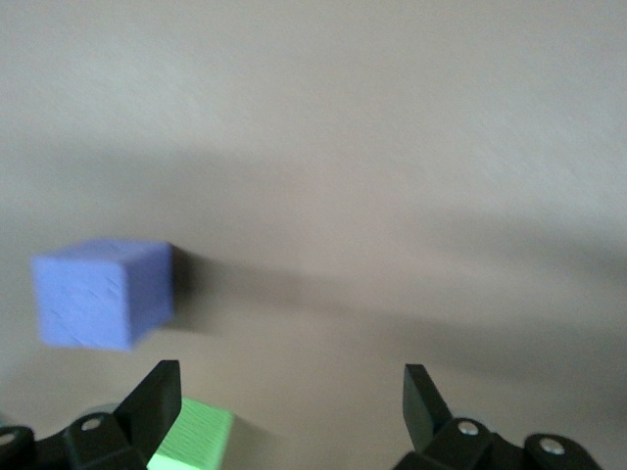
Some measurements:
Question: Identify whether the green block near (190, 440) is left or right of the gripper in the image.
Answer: left

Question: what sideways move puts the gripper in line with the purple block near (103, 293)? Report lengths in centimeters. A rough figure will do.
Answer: left by 12

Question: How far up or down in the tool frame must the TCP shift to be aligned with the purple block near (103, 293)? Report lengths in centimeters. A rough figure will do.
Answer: up by 2

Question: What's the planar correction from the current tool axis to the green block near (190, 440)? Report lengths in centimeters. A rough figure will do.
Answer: left by 8, down by 9

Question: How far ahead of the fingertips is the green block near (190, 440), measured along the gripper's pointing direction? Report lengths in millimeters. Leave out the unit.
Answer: 103

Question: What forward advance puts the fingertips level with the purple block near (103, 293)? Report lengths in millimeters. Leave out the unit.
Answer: 73

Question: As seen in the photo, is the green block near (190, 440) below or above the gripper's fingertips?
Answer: below

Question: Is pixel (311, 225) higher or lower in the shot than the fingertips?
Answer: higher

